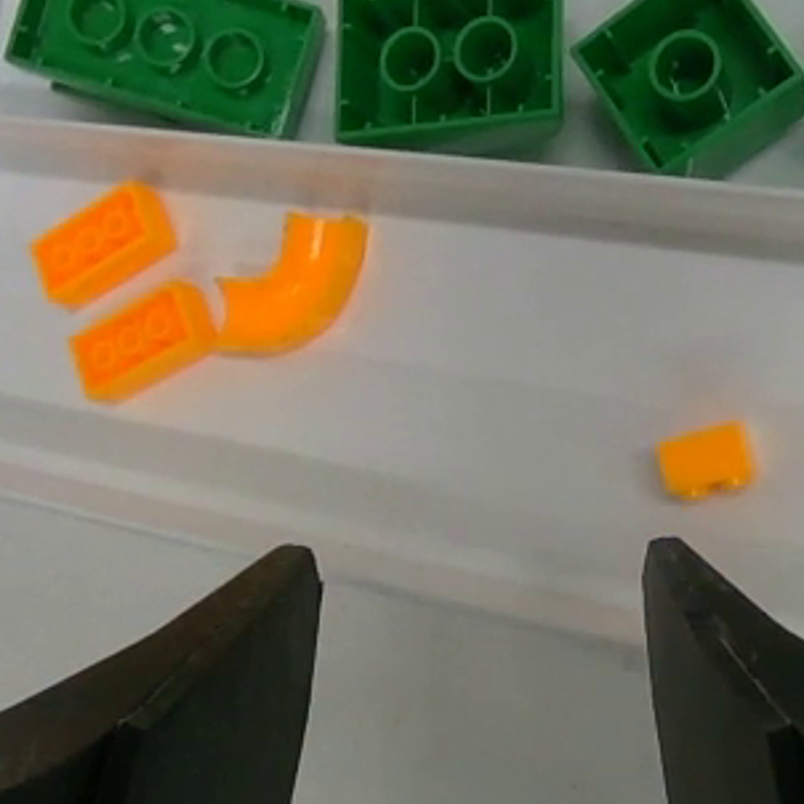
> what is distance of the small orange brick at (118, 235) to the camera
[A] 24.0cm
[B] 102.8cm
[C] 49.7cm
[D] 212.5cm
A
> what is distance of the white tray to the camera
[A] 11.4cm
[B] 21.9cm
B
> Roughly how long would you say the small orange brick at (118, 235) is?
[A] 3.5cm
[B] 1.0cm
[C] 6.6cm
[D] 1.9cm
A
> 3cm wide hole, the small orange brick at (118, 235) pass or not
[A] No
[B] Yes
B
